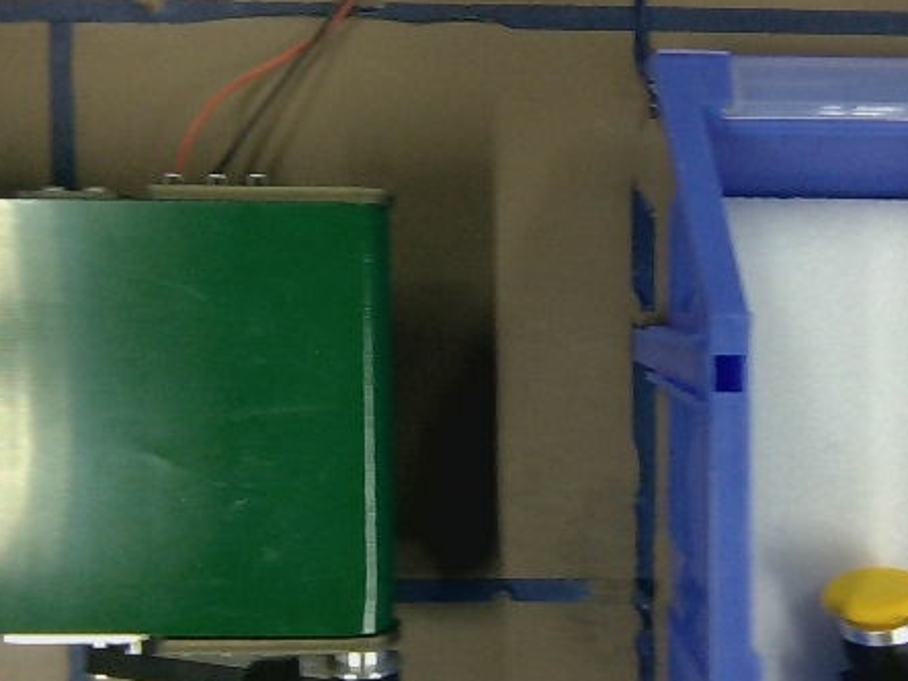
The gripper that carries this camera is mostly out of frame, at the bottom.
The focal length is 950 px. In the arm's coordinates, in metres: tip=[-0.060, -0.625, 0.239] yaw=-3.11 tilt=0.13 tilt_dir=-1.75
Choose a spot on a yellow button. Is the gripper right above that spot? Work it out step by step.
Yellow button: pixel (874, 599)
Where the gripper would land: (531, 483)
Error right in the picture ≈ 0.124 m
Error up in the picture ≈ -0.039 m
Picture right, in the arm's axes = (cos(yaw), sin(yaw)) = (cos(-3.11), sin(-3.11)) = (-1.000, -0.032)
Picture up, in the arm's axes = (-sin(yaw), cos(yaw)) = (0.032, -1.000)
Move = error right × picture right + error up × picture up = 0.124 × (-1.000, -0.032) + (-0.039) × (0.032, -1.000) = (-0.125, 0.035) m
Target = tip + move = (-0.060, -0.625) + (-0.125, 0.035) = (-0.185, -0.590) m
Length of the move = √((-0.125)² + 0.035²) = 0.130 m
Lined up (within 0.02 m)? 0.130 ≥ 0.02, so no
